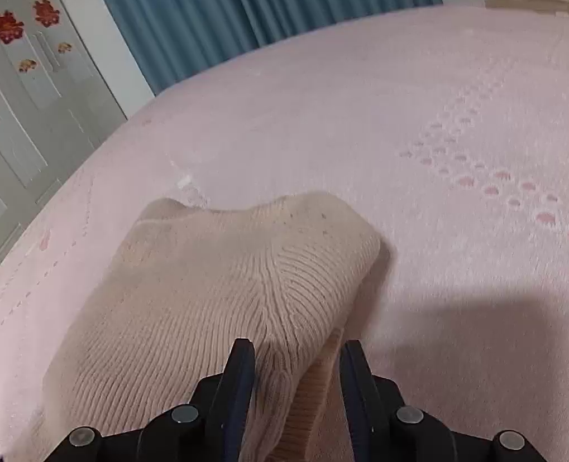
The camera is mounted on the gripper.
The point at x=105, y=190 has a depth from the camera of 629 millimeters.
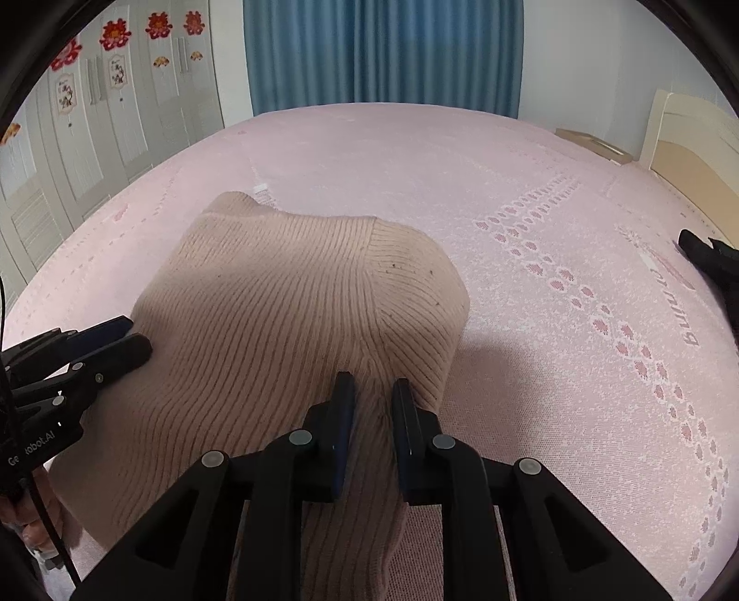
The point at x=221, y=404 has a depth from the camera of 105 millimeters.
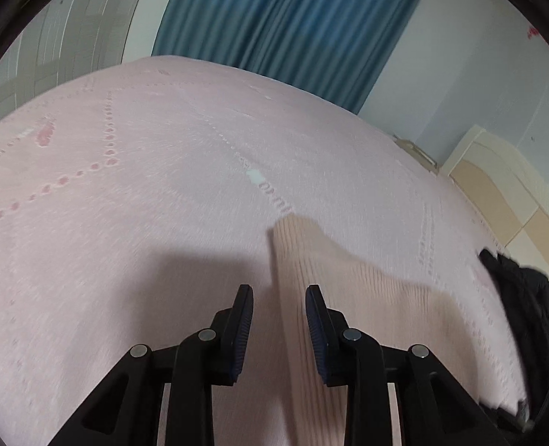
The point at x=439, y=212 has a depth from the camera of 587 millimeters.
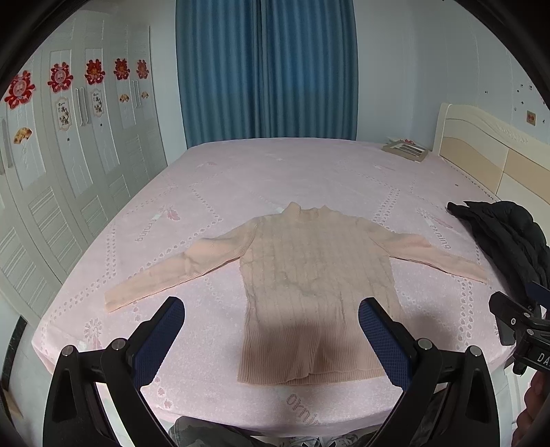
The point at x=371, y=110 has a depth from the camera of 1809 millimeters.
